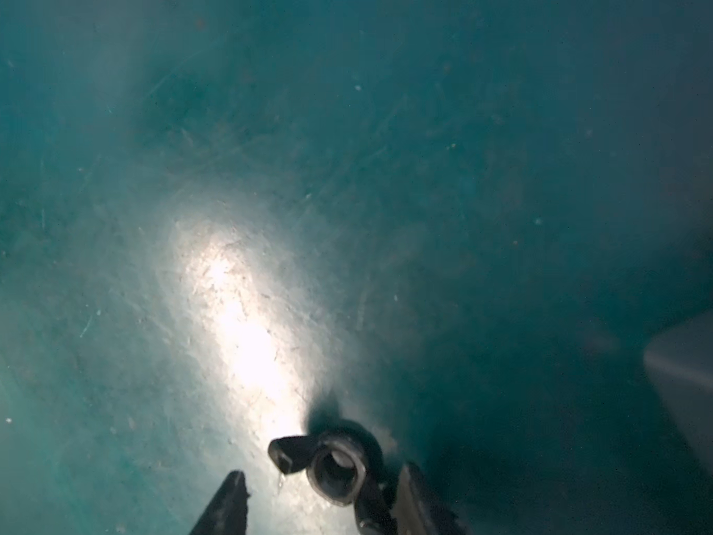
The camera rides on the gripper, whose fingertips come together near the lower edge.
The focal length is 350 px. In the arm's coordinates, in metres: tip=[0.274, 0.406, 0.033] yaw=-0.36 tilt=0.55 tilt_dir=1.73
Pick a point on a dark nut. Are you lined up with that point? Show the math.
Dark nut: pixel (336, 467)
Where the gripper would land: (336, 481)
Error right in the picture ≈ -0.001 m
Error up in the picture ≈ 0.002 m
Picture right, in the arm's axes = (cos(yaw), sin(yaw)) = (cos(-0.36), sin(-0.36)) = (0.936, -0.352)
Picture up, in the arm's axes = (-sin(yaw), cos(yaw)) = (0.352, 0.936)
Move = error right × picture right + error up × picture up = -0.001 × (0.936, -0.352) + 0.002 × (0.352, 0.936) = (0.000, 0.002) m
New position = tip + move = (0.274, 0.406) + (0.000, 0.002) = (0.274, 0.408) m
Length of the move = √(0.000² + 0.002²) = 0.002 m
Lined up (within 0.02 m)? 0.002 < 0.02, so yes
